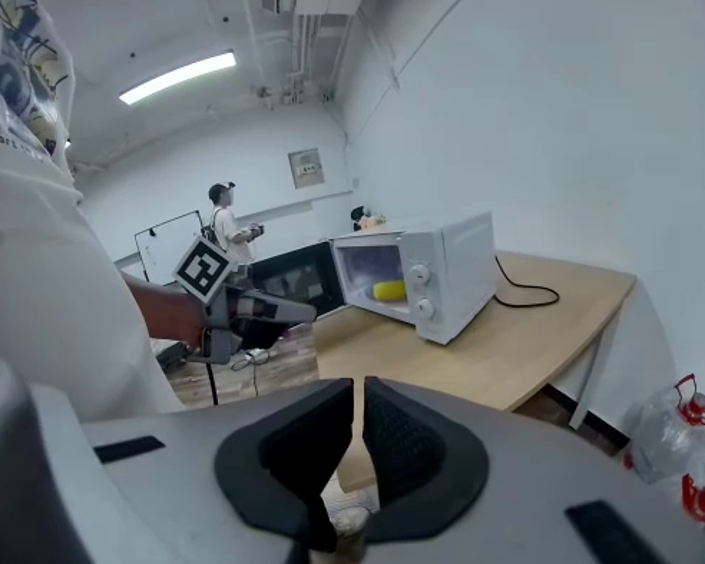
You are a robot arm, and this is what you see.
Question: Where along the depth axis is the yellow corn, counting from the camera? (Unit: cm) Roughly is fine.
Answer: 60 centimeters

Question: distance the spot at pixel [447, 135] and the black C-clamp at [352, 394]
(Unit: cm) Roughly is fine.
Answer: No black C-clamp visible

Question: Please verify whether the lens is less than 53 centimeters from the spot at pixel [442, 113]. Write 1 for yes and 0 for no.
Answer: 0

